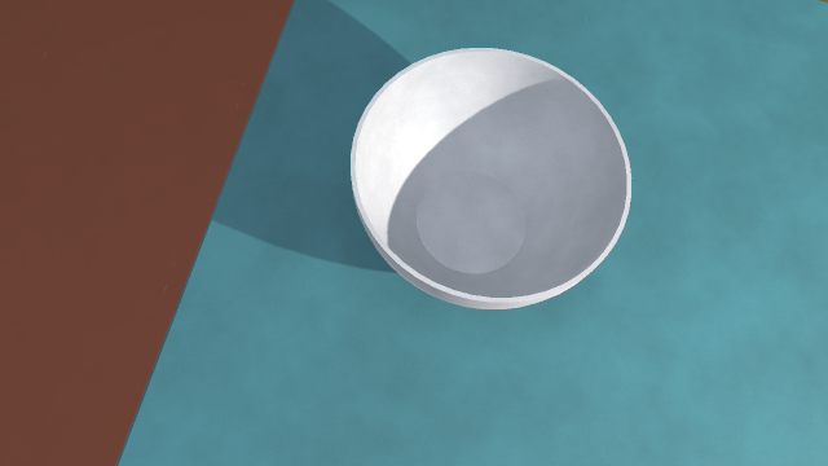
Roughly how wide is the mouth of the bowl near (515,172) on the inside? around 0.142 metres
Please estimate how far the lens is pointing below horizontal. around 67 degrees
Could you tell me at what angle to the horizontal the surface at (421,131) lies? around 56 degrees
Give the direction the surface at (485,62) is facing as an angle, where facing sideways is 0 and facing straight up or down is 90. around 7 degrees
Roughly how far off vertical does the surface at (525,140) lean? around 35 degrees
